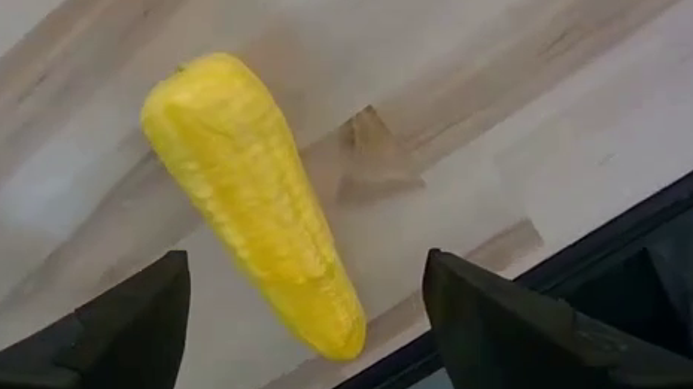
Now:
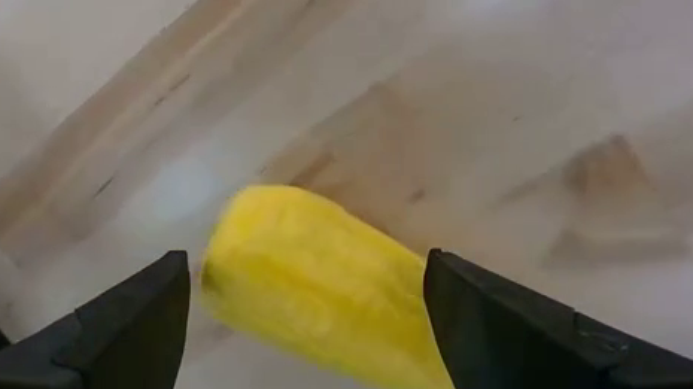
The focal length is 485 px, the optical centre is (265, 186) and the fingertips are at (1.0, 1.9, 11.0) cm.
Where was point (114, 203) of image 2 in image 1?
out of view
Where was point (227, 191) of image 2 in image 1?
[94, 166]
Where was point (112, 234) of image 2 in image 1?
out of view
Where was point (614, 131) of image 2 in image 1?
[370, 100]
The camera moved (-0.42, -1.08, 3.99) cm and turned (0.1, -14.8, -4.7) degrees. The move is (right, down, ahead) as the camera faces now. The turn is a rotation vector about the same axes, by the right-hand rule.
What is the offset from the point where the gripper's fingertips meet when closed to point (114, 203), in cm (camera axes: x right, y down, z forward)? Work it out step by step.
In image 1: out of view, so can't triangulate
Estimated depth ≈ 15.9 cm
Right of the camera = (x - centre x) * depth / focal length = (114 - 265) * 15.9 / 485 = -5.0 cm
Down from the camera = (y - centre y) * depth / focal length = (203 - 186) * 15.9 / 485 = 0.6 cm
From the fingertips = (right, down, depth) - fingertips = (-5.0, 0.6, 15.9) - (1.0, 1.9, 11.0) = (-6.0, -1.3, 4.9) cm
Between the fingers? no
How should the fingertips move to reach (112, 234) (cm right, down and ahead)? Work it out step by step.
In image 1: out of view, so can't triangulate
Estimated depth ≈ 16.3 cm
Right of the camera = (x - centre x) * depth / focal length = (112 - 265) * 16.3 / 485 = -5.1 cm
Down from the camera = (y - centre y) * depth / focal length = (234 - 186) * 16.3 / 485 = 1.6 cm
From the fingertips = (right, down, depth) - fingertips = (-5.1, 1.6, 16.3) - (1.0, 1.9, 11.0) = (-6.1, -0.3, 5.3) cm
Between the fingers? no
